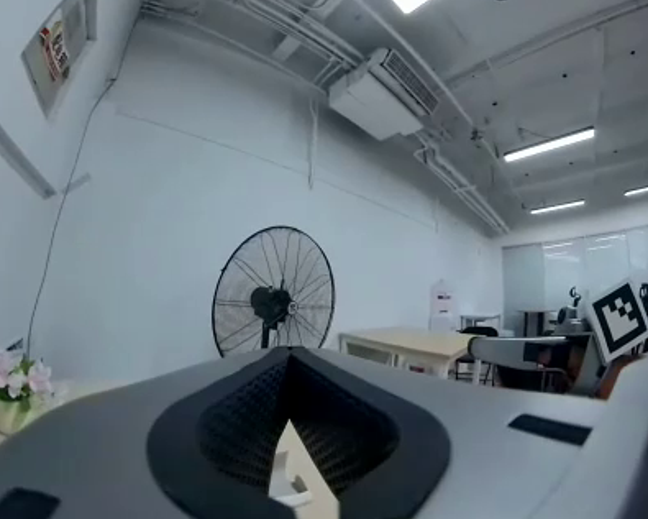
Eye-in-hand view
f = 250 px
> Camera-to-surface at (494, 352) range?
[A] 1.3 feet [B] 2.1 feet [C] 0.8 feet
[C] 0.8 feet
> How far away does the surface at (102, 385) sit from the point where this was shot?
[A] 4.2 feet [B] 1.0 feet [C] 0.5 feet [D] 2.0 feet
[D] 2.0 feet
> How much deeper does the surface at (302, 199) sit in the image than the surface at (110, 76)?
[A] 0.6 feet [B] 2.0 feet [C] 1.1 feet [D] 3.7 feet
[D] 3.7 feet
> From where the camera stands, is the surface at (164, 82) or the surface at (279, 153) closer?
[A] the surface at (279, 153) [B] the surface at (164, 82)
[B] the surface at (164, 82)
